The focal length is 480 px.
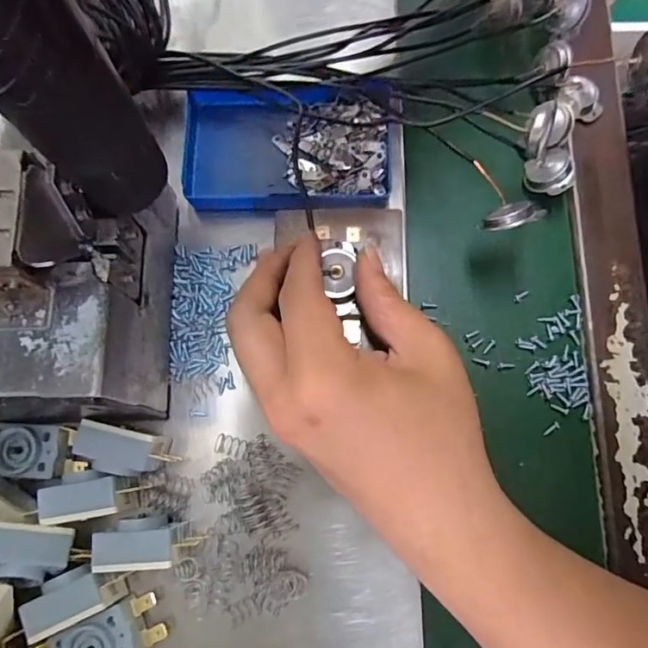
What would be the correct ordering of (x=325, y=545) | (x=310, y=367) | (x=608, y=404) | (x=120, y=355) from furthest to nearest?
(x=608, y=404), (x=325, y=545), (x=120, y=355), (x=310, y=367)

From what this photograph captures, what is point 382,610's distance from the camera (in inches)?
8.76

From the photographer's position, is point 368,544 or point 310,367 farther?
point 368,544

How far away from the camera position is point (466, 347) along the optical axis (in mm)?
276

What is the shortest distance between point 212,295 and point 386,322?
106mm

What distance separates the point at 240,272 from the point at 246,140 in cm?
7.9

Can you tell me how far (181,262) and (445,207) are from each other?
0.16 m

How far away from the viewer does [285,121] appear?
0.29 meters

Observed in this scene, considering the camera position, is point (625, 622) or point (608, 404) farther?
point (608, 404)

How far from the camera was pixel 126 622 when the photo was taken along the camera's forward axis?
0.698 feet

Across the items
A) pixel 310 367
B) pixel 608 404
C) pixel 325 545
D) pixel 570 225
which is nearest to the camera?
pixel 310 367

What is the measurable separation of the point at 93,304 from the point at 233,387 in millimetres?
89

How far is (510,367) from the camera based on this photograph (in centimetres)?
27.3

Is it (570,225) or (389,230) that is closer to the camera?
(389,230)

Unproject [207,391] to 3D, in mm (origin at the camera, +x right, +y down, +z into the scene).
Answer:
(-62, 36, 253)

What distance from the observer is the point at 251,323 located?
7.89 inches

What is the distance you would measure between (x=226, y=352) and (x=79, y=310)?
8.7 centimetres

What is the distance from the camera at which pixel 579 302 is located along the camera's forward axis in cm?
28.1

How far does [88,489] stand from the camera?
8.66 inches

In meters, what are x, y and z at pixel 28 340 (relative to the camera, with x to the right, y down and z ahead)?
(-0.111, 0.007, 0.182)

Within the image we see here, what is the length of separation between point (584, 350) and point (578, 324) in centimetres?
1.5

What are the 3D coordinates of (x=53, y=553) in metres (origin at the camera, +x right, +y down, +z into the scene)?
(-0.122, 0.104, 0.211)

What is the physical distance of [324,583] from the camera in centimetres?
22.4
